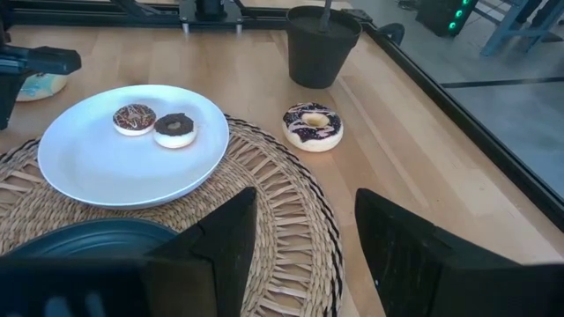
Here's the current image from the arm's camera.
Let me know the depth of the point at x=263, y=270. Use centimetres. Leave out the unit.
26.2
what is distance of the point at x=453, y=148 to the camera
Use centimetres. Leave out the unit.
42.7
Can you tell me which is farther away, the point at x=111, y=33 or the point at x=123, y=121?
point at x=111, y=33
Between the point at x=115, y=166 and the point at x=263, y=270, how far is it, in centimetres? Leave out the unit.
19.9
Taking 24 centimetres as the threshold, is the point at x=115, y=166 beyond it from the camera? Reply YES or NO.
YES
